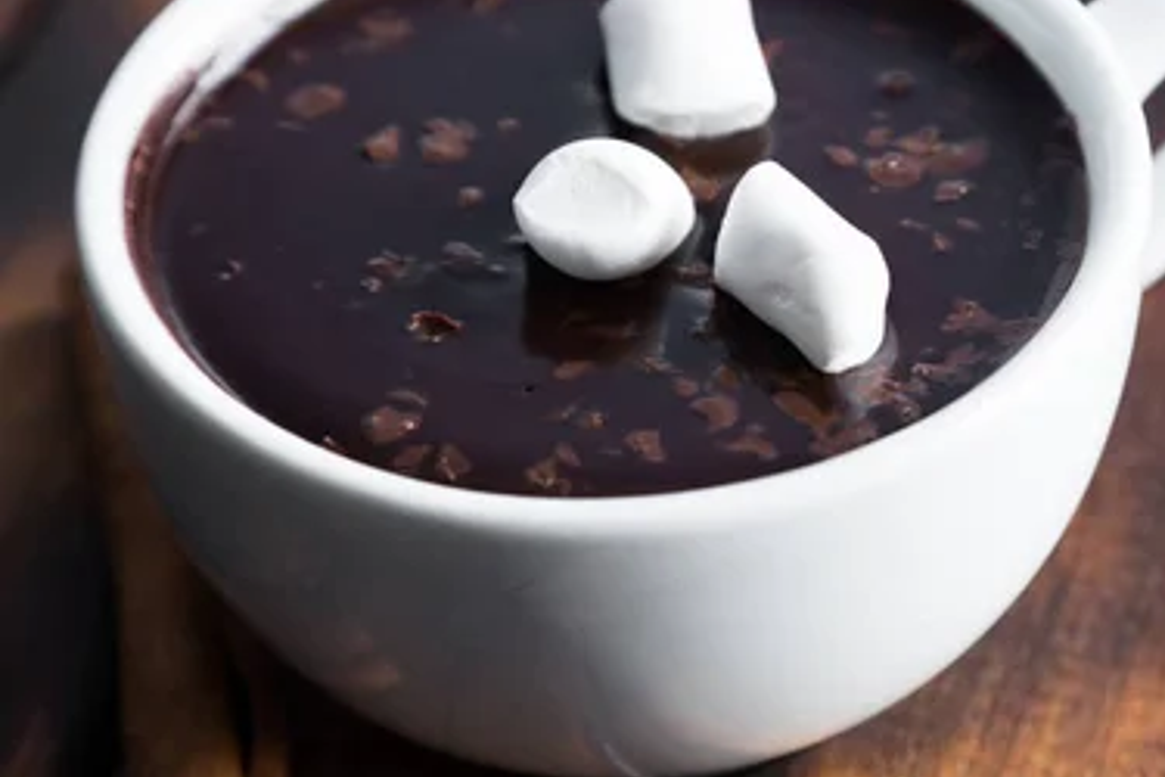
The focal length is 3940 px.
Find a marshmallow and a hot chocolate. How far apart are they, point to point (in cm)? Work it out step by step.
Marshmallow: pixel (803, 268), depth ≈ 34.5 cm
Hot chocolate: pixel (523, 352), depth ≈ 35.1 cm
Difference across the image ≈ 2.6 cm
Depth difference = 35.1 - 34.5 = 0.6 cm
Total distance = √(difference across the image² + depth difference²) = √(2.6² + 0.6²) = 2.7 cm
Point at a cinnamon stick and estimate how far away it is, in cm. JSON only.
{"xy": [184, 694], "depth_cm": 37.2}
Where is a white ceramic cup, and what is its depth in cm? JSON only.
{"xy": [750, 551], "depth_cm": 33.5}
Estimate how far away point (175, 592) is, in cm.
38.1
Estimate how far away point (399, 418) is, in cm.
34.4
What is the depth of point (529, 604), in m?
0.336
